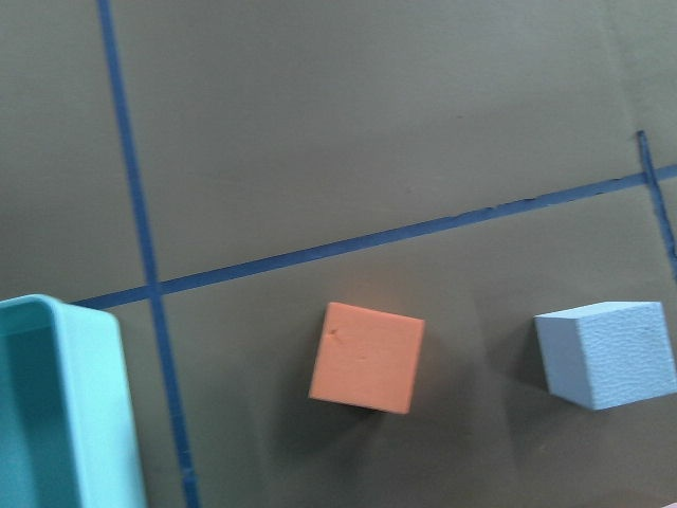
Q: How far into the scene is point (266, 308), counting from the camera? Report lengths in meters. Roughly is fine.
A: 0.37 meters.
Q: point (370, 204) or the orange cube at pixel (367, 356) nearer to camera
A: The orange cube at pixel (367, 356).
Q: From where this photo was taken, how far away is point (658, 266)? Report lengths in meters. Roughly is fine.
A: 0.39 meters.
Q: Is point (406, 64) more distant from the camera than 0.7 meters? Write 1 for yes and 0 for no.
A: 0
